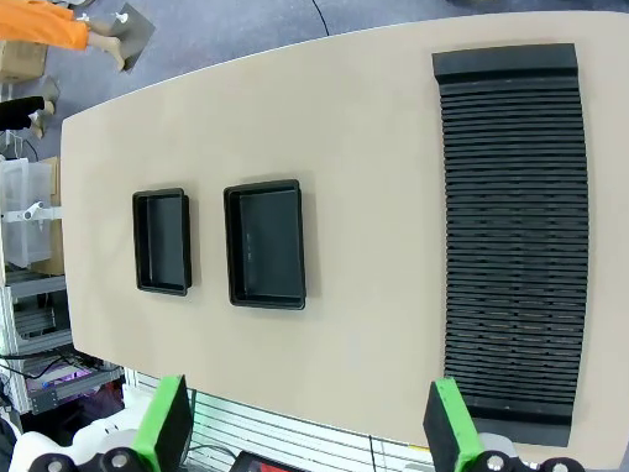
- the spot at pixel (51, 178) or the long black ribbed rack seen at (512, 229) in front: the long black ribbed rack seen at (512, 229)
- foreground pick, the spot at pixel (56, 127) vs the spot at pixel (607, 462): the spot at pixel (607, 462)
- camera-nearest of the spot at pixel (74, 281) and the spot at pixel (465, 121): the spot at pixel (465, 121)
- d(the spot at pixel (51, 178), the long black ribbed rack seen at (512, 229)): 2242 millimetres
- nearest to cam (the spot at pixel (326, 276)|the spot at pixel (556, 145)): the spot at pixel (556, 145)
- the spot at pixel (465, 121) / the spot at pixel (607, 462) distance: 497 millimetres
